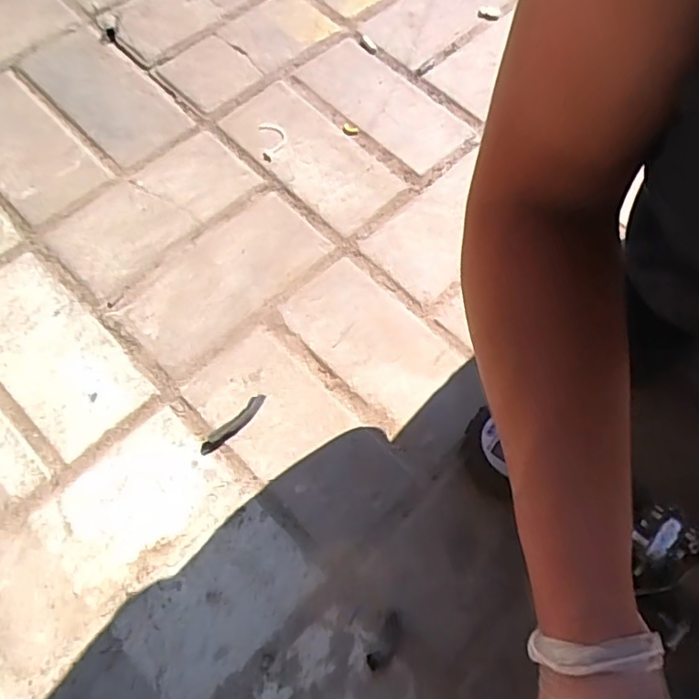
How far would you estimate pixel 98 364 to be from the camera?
0.46m

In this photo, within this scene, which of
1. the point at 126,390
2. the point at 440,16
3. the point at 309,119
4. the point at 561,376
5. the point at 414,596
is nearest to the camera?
the point at 561,376

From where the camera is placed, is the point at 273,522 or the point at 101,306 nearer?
the point at 273,522

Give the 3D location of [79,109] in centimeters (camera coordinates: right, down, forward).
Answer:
(-26.5, -23.5, 55.8)

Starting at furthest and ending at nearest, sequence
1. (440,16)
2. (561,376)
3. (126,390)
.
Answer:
(440,16)
(126,390)
(561,376)

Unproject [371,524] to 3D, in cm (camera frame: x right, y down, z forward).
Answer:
(1.6, 13.0, 42.2)

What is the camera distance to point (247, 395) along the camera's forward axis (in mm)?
459

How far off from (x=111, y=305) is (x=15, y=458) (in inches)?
5.56

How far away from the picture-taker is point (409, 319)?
1.617 ft

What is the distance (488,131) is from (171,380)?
0.31m

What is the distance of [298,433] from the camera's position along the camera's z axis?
0.45 meters

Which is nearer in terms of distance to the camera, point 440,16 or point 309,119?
point 309,119

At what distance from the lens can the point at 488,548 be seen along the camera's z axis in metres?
0.41

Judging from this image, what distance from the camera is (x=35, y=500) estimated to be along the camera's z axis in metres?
0.42

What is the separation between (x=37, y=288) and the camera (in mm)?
486

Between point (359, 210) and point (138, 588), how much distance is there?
359mm

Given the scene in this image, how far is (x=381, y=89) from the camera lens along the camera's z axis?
0.59m

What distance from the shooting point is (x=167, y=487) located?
0.43m

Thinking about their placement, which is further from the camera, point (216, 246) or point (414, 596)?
point (216, 246)

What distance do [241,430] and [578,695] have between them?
0.29m

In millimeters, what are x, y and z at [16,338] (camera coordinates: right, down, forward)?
(-275, -9, 469)

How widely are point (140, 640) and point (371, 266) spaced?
0.34 meters

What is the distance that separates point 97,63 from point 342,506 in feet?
1.67
